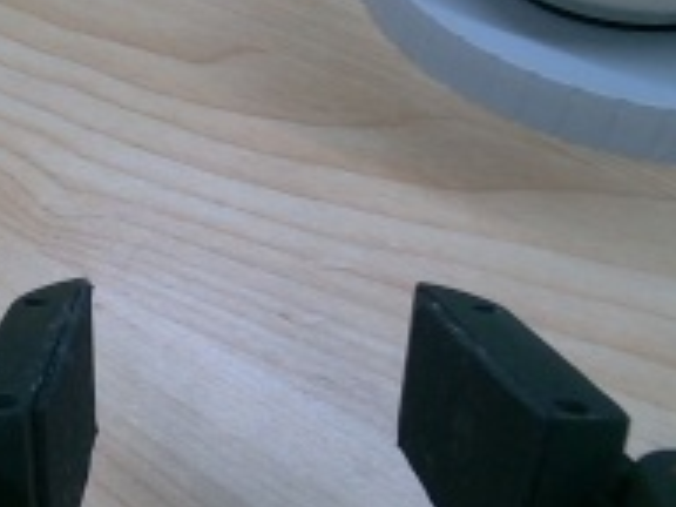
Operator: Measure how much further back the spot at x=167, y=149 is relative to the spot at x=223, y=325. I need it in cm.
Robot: About 3.0 centimetres
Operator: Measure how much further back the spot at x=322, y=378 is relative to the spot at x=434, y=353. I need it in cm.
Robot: About 5.4 centimetres
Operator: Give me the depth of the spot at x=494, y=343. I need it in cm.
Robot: About 9.1 centimetres
